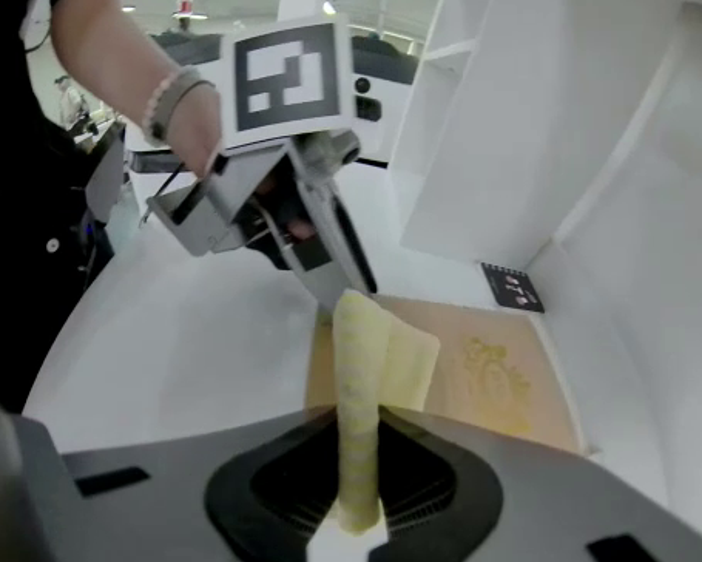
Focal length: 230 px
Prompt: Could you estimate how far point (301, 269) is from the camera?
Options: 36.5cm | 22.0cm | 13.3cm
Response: 13.3cm

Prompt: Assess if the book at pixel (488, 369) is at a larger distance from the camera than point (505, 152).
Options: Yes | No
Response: No

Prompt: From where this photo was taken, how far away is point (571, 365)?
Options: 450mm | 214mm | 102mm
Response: 214mm

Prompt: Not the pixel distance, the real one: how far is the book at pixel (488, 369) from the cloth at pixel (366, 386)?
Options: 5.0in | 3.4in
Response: 5.0in

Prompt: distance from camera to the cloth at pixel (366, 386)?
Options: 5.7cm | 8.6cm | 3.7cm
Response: 8.6cm

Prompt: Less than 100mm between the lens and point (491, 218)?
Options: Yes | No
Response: No

